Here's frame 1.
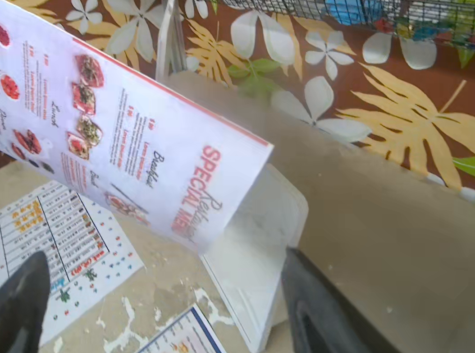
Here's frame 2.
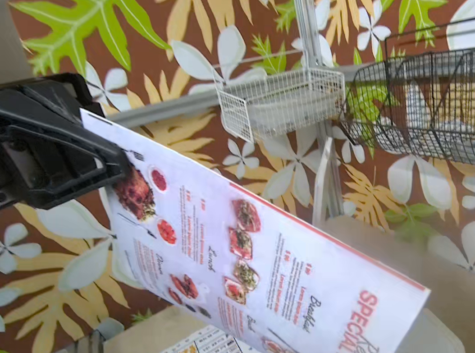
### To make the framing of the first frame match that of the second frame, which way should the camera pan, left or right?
left

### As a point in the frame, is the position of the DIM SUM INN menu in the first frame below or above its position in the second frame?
above

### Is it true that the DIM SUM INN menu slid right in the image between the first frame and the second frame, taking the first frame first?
yes

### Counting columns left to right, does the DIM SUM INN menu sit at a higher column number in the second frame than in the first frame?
yes

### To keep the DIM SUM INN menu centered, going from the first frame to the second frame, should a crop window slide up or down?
down

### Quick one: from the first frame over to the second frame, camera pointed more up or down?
up

